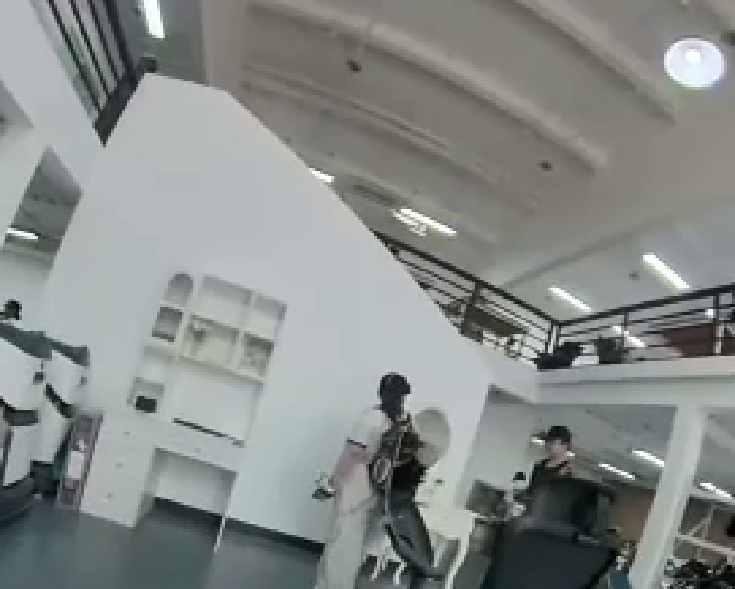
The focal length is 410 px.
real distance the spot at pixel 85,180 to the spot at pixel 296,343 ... 2.29m
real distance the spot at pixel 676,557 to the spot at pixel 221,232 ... 5.28m
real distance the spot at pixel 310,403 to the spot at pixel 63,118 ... 2.86m
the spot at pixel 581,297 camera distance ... 8.34m
